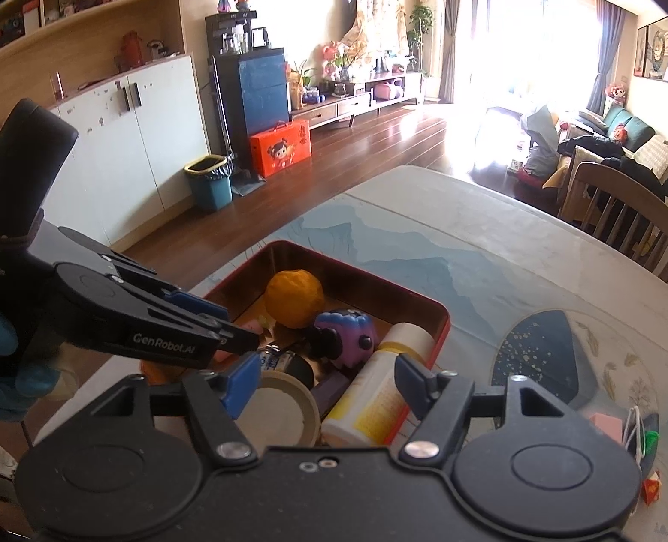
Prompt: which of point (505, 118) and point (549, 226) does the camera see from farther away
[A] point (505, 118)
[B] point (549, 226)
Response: A

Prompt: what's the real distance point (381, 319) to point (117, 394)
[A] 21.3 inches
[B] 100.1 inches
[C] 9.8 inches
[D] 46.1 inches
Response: C

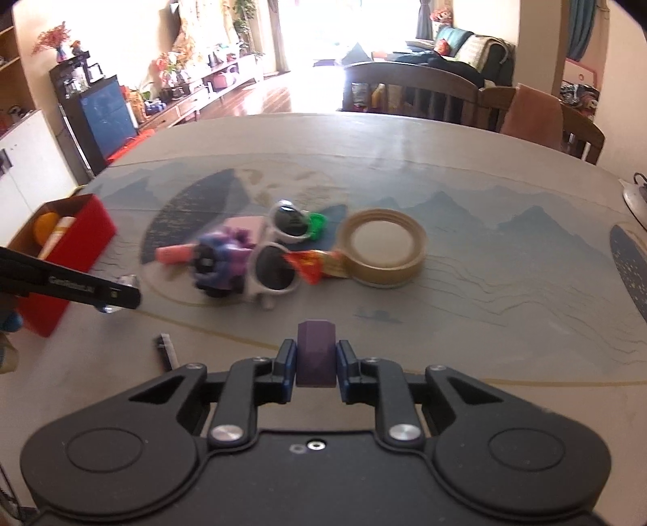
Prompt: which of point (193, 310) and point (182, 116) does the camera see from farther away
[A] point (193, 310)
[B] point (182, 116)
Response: B

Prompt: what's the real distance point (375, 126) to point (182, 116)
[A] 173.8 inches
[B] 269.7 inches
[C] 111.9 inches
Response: C

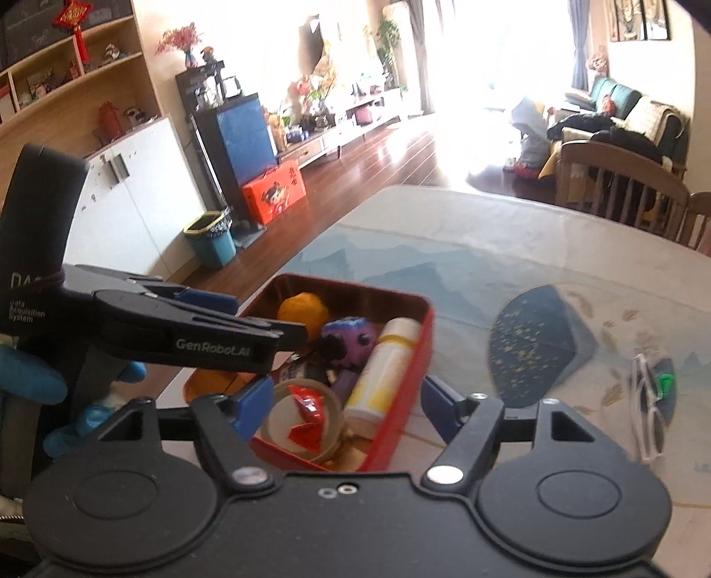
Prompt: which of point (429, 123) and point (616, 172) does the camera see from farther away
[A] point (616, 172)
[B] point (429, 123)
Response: B

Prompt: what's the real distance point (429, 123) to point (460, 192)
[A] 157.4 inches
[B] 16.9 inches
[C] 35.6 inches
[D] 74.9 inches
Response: A

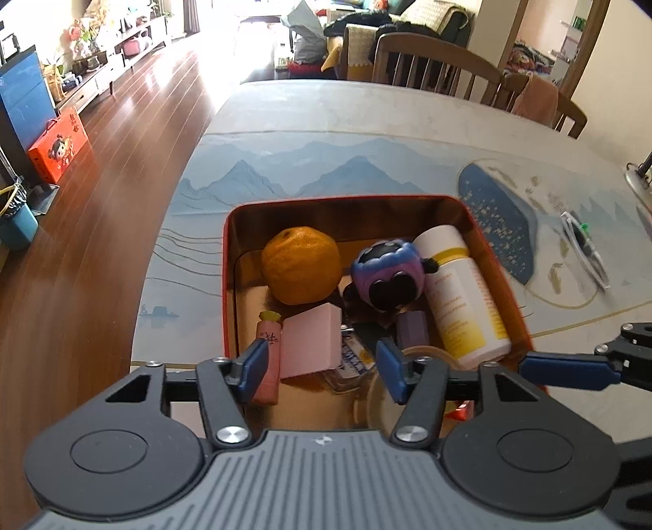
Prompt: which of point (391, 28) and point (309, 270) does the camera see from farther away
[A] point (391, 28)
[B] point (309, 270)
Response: A

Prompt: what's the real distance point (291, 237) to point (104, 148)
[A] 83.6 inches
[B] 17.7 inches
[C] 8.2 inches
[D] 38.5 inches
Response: A

